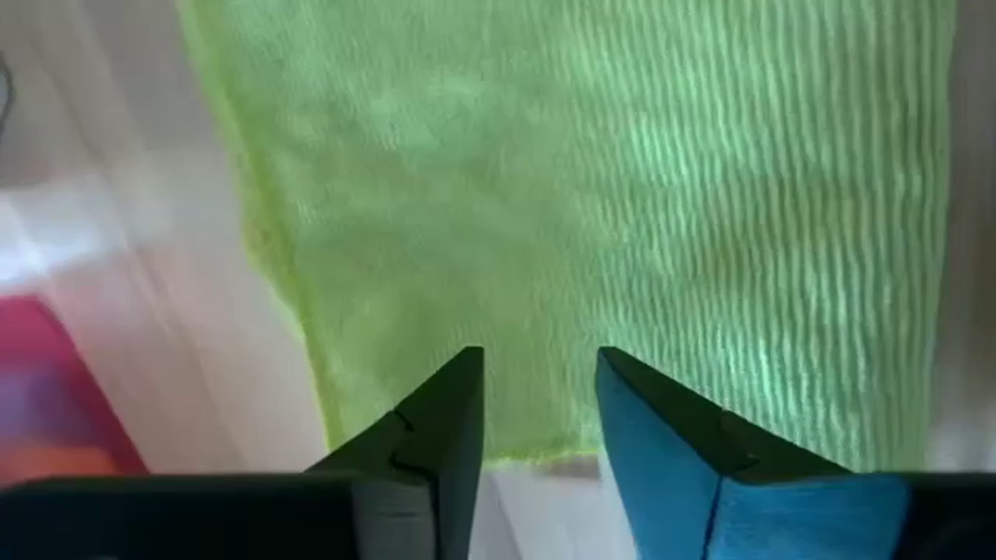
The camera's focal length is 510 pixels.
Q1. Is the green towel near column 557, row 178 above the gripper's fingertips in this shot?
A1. Yes.

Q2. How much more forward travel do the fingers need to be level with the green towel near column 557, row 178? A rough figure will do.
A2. Approximately 19 mm.

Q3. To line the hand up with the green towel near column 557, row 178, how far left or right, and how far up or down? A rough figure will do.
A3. 3 mm to the right / 39 mm up.

